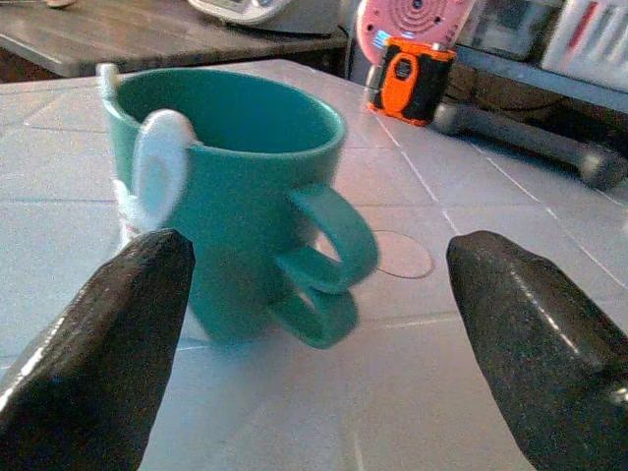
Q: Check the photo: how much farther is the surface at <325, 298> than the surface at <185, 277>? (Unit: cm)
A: 4.7
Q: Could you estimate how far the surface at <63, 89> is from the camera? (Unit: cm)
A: 35.5
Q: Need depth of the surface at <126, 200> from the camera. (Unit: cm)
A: 12.6
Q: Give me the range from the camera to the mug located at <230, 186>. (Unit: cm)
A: 11.4
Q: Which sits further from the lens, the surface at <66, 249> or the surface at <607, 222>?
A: surface at <607, 222>
